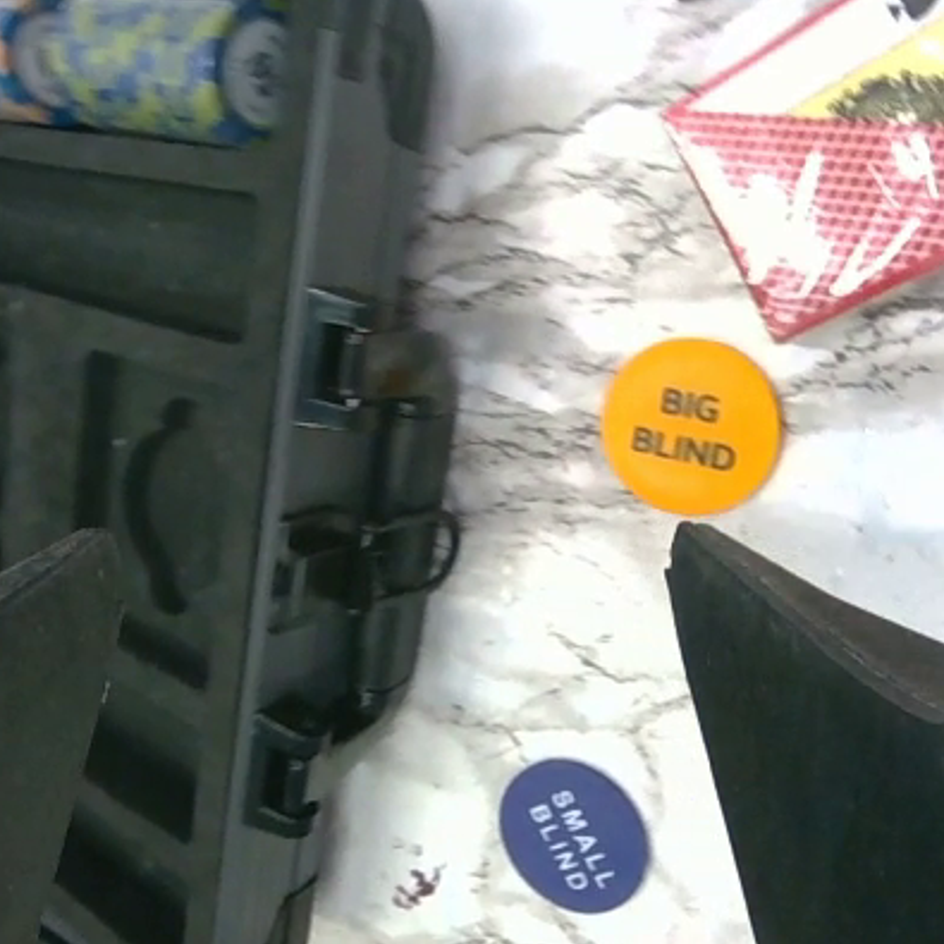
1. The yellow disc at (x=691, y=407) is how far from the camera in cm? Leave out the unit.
25.5
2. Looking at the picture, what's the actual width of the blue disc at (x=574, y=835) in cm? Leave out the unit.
4.7
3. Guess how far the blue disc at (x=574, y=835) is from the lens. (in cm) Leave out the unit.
28.8
